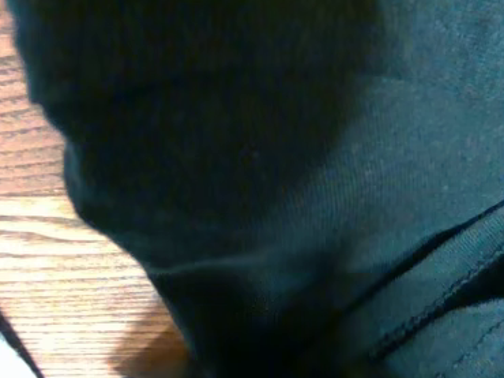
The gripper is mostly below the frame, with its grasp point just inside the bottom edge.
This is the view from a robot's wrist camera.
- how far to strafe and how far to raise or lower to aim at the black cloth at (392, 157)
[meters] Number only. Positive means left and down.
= -0.022, -0.044
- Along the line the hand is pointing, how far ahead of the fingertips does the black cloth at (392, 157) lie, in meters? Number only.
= 0.012
